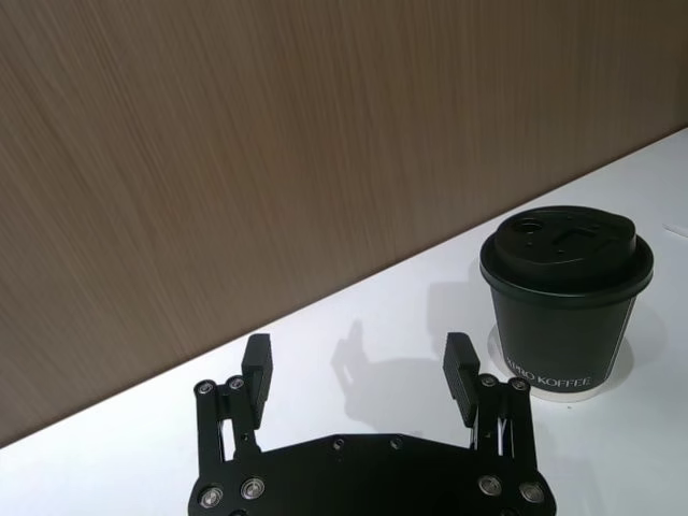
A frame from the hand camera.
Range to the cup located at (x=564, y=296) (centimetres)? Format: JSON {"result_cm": 21.6}
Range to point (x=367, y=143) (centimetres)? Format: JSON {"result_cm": 39.3}
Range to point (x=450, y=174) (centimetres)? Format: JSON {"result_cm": 45.0}
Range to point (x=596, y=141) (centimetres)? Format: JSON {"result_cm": 53.3}
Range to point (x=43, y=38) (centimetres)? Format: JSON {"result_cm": 26.1}
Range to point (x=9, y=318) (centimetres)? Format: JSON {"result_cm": 31.2}
